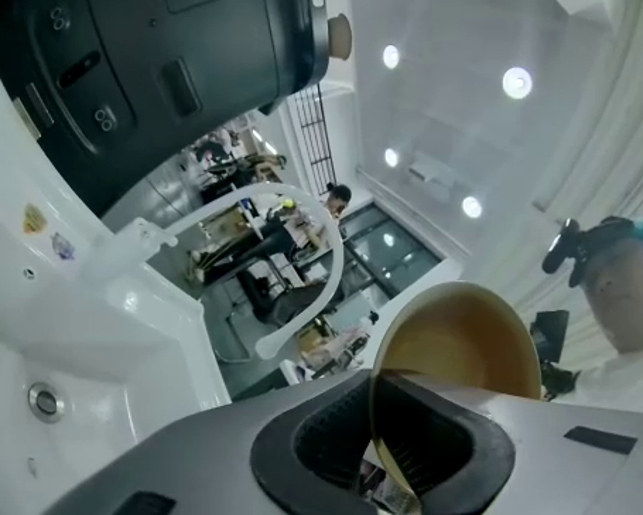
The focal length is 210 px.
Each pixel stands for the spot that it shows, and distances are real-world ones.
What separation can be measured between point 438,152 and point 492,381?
503.4cm

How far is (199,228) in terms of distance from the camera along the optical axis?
8.215 ft

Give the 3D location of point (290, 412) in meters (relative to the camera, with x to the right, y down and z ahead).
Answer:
(-0.013, 0.052, 0.065)

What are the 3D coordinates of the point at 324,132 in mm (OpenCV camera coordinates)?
(-30, -3367, 5435)

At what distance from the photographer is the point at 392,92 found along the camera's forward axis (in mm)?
4092

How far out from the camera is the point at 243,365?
1691mm

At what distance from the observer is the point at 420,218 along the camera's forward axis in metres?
5.205

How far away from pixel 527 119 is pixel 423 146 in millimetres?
2381

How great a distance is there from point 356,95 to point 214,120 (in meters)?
6.376

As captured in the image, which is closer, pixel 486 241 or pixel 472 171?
pixel 486 241

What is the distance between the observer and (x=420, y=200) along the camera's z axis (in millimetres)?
5189

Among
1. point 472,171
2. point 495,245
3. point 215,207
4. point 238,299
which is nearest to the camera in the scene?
point 215,207

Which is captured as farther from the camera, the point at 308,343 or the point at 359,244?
the point at 359,244

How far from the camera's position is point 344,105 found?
5158 millimetres

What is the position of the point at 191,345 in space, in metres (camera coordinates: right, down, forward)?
(-0.269, 0.173, 0.404)

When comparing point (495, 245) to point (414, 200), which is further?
point (414, 200)

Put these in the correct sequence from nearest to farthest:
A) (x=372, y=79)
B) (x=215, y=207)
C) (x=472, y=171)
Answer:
1. (x=215, y=207)
2. (x=472, y=171)
3. (x=372, y=79)

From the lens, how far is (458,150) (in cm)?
344.2

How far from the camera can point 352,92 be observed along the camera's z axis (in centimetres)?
499.6

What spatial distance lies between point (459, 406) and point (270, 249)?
5.982 feet

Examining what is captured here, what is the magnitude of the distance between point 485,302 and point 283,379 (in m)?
1.005

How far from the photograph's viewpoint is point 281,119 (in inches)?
186.31

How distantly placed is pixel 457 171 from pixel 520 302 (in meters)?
3.100
